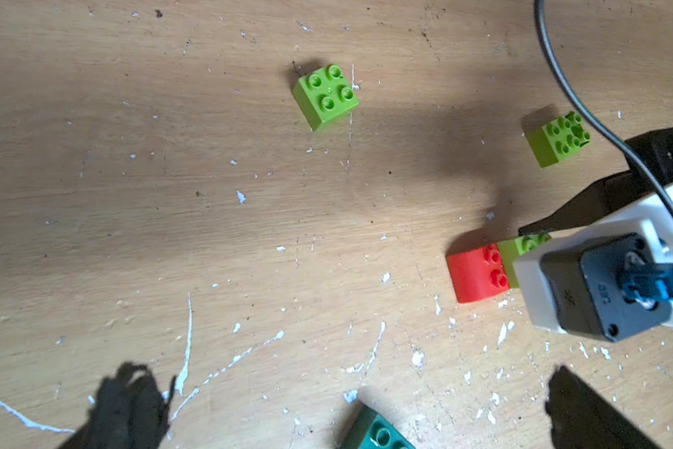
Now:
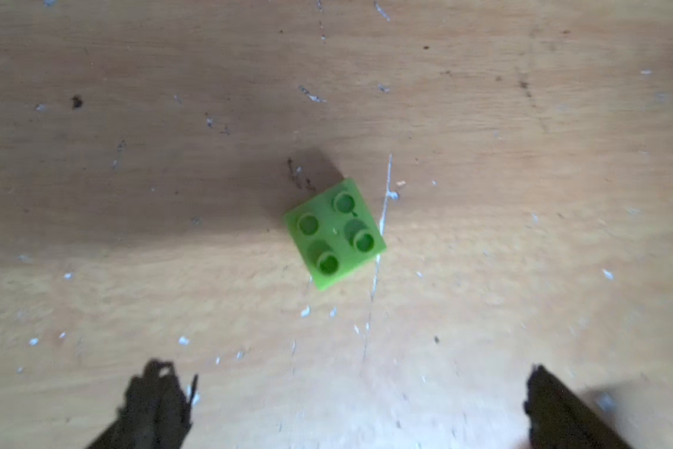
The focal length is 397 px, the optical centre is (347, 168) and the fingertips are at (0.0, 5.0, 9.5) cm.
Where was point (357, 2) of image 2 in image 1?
out of view
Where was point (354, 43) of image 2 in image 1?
[327, 1]
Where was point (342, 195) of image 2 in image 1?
[332, 68]
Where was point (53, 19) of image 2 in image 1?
out of view
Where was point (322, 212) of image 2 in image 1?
[322, 77]
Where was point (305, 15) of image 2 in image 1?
out of view
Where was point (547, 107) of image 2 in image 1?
[438, 48]
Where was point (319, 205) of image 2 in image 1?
[320, 74]
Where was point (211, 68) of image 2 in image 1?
[242, 4]
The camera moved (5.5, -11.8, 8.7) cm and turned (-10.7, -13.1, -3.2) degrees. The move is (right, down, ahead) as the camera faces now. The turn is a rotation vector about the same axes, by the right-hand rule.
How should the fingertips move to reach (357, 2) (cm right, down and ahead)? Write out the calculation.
Match in image 1: out of view, so can't triangulate
Estimated depth ≈ 18.5 cm
Right of the camera ≈ 0.5 cm
Down from the camera ≈ -7.2 cm
From the fingertips = (right, down, depth) - fingertips = (0.5, -7.2, 18.5) - (0.0, 5.0, 9.5) = (0.5, -12.2, 9.0) cm
If I closed now, would that point be between the fingertips? no
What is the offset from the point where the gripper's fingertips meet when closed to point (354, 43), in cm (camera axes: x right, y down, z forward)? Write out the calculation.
Match in image 1: (327, 1)
Lens distortion: small, but non-square pixels can throw off triangulation
Estimated depth ≈ 18.3 cm
Right of the camera ≈ 0.3 cm
Down from the camera ≈ -5.4 cm
From the fingertips = (right, down, depth) - fingertips = (0.3, -5.4, 18.3) - (0.0, 5.0, 9.5) = (0.3, -10.4, 8.8) cm
If I closed now, would that point be between the fingertips? no
